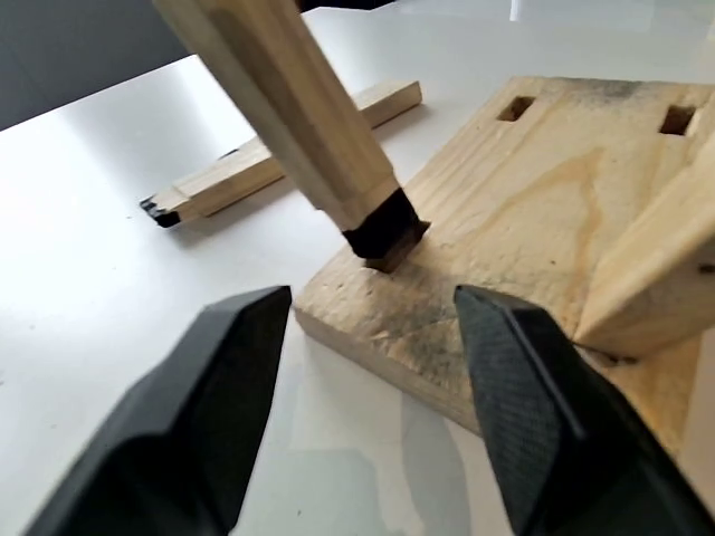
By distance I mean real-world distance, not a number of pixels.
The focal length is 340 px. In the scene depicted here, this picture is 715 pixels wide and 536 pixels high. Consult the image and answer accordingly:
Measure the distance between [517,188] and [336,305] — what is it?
10.0cm

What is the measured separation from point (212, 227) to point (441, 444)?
0.655 ft

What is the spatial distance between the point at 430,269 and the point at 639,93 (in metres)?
0.17

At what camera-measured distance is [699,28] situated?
316 mm

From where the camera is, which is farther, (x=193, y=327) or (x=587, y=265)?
(x=587, y=265)

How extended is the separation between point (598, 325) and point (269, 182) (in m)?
0.23

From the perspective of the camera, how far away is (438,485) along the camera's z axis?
0.11 metres

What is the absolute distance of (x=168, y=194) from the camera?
23.7cm

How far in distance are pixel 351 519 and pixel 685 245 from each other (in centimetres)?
11.2

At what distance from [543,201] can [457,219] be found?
37mm

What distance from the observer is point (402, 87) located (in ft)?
0.94

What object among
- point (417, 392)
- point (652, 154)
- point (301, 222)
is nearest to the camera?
point (417, 392)

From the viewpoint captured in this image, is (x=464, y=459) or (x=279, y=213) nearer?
(x=464, y=459)

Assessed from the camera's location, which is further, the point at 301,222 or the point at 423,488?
the point at 301,222

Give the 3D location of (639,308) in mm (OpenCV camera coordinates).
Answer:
(68, 6, 83)

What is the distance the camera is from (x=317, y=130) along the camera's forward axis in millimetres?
105

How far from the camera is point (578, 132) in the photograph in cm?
17.7

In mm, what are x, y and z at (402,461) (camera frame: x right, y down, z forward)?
(13, 58, 113)

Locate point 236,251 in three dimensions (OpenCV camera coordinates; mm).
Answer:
(-78, -21, 209)

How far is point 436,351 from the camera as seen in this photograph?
11.4 cm

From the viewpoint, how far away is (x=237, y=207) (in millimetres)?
245

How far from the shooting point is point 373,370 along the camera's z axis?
0.13 metres

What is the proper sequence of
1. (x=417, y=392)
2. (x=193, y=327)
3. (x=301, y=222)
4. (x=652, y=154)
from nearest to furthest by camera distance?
(x=193, y=327), (x=417, y=392), (x=652, y=154), (x=301, y=222)
